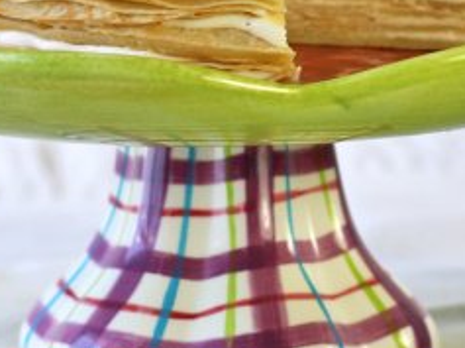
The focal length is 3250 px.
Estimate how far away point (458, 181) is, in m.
1.285
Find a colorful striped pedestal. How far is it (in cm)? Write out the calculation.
Location: (232, 272)
Endpoints: (87, 256), (420, 307)
Size in the image = √((420 − 87)² + (307 − 256)²) = 337 px
Real size ≈ 10.3 cm
Depth = focal length × real size ÷ size in the image = 3250 × 10.3 ÷ 337 = 99.3 cm
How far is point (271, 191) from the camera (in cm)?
100.0
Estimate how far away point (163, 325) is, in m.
0.979
